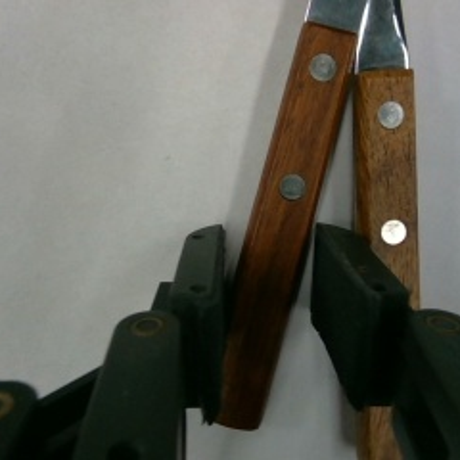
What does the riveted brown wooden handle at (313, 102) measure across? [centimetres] Something like 1.5cm.
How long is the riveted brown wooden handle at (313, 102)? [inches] close to 4.0in
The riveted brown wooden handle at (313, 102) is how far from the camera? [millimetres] Approximately 102mm.
